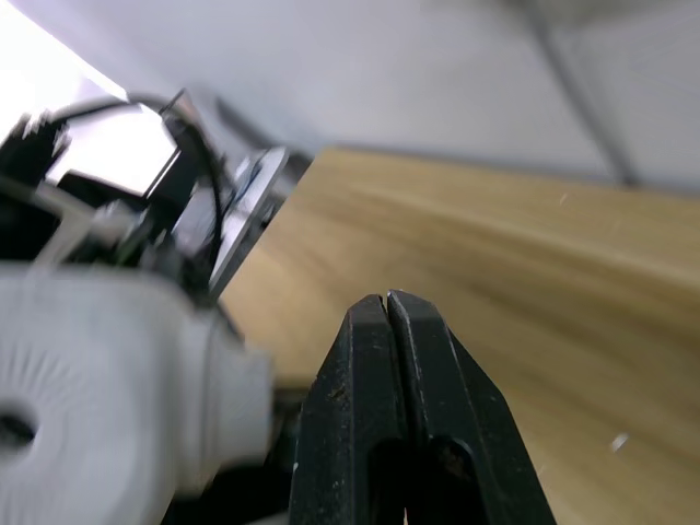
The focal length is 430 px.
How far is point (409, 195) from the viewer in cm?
45.4

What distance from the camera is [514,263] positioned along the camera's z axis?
0.325 meters

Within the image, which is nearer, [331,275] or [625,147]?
[625,147]

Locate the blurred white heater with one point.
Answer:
(109, 361)

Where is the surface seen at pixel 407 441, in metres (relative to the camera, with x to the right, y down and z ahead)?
(0.008, 0.026, 0.060)

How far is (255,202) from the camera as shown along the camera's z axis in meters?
0.841

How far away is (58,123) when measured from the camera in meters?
0.169

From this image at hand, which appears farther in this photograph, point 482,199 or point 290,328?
point 290,328

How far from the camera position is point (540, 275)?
12.03 inches

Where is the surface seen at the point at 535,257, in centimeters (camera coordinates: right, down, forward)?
(13.9, -0.1, 31.6)

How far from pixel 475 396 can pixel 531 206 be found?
12.14 inches

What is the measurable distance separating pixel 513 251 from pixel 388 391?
0.295 metres

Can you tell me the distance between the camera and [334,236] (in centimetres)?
52.1

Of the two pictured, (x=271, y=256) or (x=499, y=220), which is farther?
(x=271, y=256)

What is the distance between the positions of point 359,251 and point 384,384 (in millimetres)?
404

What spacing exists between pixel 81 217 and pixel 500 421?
178 millimetres

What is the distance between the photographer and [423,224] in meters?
0.416

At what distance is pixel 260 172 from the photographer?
2.926 feet
